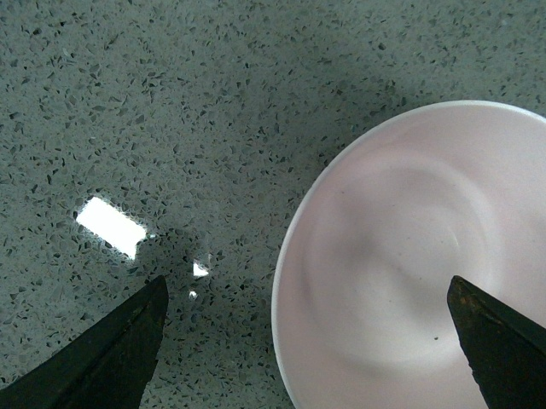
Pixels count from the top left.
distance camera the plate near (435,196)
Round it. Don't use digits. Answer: Fourteen centimetres.
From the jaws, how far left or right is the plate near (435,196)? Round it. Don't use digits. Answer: Six centimetres right.
